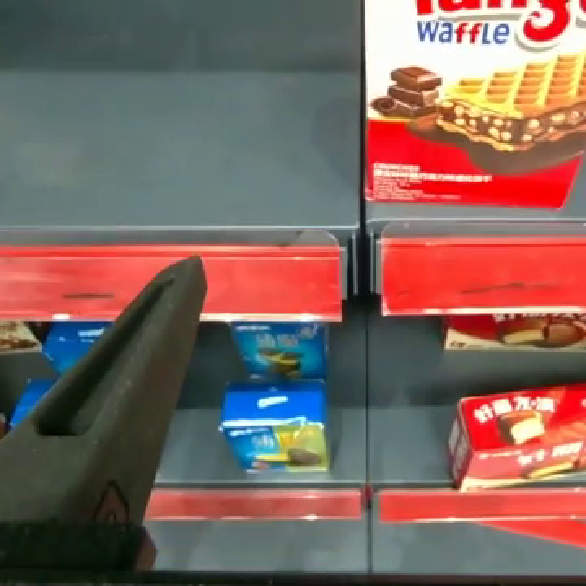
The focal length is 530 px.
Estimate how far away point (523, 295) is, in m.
0.265
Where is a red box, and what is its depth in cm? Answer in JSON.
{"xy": [537, 433], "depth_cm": 50.4}
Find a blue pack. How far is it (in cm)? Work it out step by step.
Location: (274, 412)
Edge pixels: (220, 428), (324, 425)
Size in the image = √((324 − 220)² + (428 − 425)²) = 104 px
Actual size ≈ 9.7 cm
Depth = focal length × actual size / size in the image = 530 × 9.7 / 104 = 49.4 cm
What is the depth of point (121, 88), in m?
0.326
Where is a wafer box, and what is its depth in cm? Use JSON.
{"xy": [492, 70], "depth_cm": 20.3}
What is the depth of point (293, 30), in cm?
36.7
